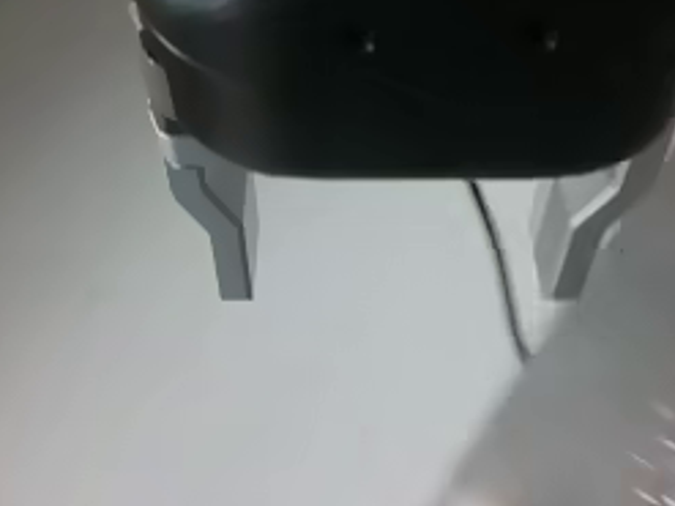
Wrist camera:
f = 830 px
- the point at (x=233, y=477) depth from viewpoint (centimetres): 31.0
- the point at (x=485, y=225) depth from viewpoint (centimetres): 34.4
- the point at (x=58, y=414) depth from viewpoint (centimetres): 35.3
- the point at (x=146, y=387) depth from viewpoint (centimetres): 34.7
- the point at (x=392, y=335) depth from viewpoint (centimetres): 32.6
- the point at (x=673, y=165) depth from viewpoint (centimetres): 33.2
- viewer distance to the point at (x=315, y=283) (centimetres): 35.3
